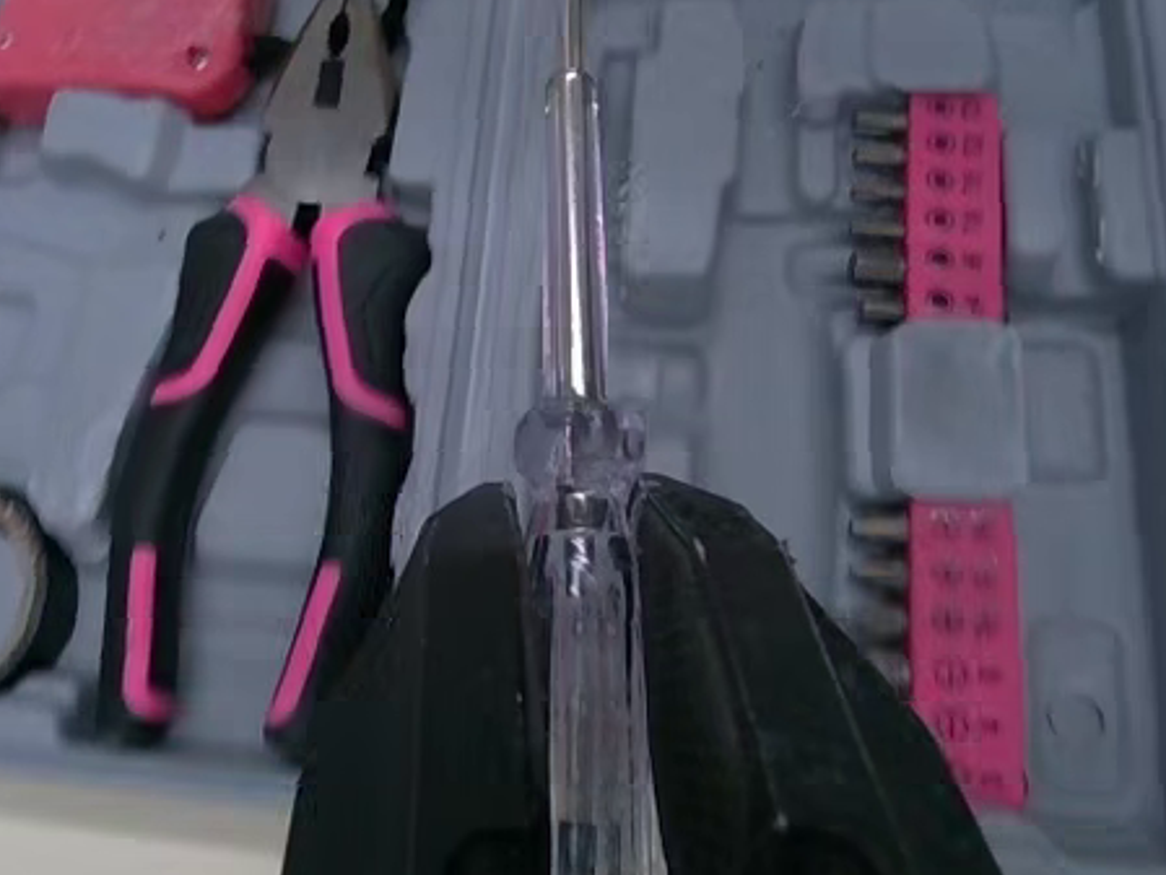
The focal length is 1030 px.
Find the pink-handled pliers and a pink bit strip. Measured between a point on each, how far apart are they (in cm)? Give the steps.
Pink-handled pliers: at (312, 203), depth ≈ 19.9 cm
Pink bit strip: at (271, 242), depth ≈ 19.2 cm
Offset in the image plane ≈ 1.1 cm
Depth offset = 19.9 − 19.2 = 0.7 cm
Straight-line distance = √(offset in the image plane² + depth offset²) = √(1.1² + 0.7²) = 1.3 cm
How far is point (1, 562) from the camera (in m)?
0.192
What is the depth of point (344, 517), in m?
0.176
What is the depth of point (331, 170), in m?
0.200
